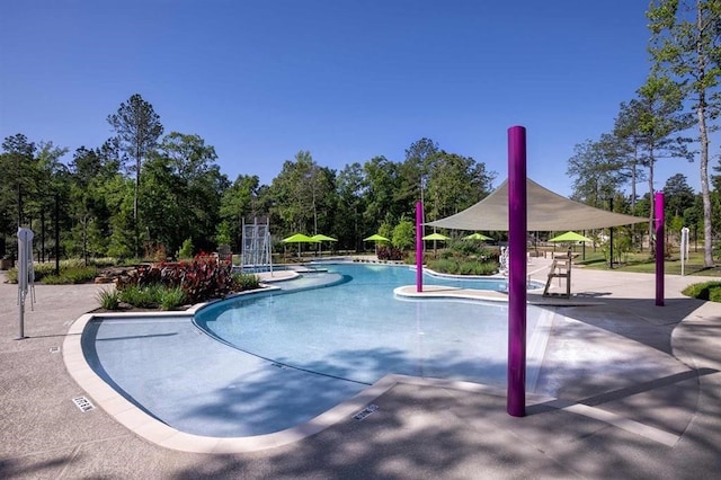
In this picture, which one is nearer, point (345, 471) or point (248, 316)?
point (345, 471)

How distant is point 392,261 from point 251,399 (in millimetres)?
19838

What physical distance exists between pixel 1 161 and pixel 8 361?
31113 mm

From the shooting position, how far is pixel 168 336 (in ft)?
22.1

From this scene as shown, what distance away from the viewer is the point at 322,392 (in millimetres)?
4320

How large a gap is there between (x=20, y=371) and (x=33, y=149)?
37.0m

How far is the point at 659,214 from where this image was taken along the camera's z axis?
7348 millimetres

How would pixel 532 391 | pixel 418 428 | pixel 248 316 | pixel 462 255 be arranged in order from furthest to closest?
pixel 462 255 → pixel 248 316 → pixel 532 391 → pixel 418 428

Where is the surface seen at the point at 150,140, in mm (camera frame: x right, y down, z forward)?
(-15895, -7543, 28188)

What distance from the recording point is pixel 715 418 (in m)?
2.92

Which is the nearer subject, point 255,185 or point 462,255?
point 462,255

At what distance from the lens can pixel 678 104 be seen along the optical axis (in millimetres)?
16297

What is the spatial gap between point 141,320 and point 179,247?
2426 cm

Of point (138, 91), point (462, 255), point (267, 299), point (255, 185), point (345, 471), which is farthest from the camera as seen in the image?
point (255, 185)

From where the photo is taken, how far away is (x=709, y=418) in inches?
115

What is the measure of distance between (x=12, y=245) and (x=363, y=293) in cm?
2797

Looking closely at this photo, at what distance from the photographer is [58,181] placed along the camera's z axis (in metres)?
30.1

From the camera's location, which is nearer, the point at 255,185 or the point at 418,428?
the point at 418,428

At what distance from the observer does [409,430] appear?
9.00 ft

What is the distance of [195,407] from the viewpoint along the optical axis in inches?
155

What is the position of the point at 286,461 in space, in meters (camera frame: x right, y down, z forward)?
(-0.47, 1.41, 2.38)

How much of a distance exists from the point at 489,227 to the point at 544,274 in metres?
8.61

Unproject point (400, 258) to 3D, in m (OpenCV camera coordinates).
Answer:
(2.64, 1.23, 24.61)
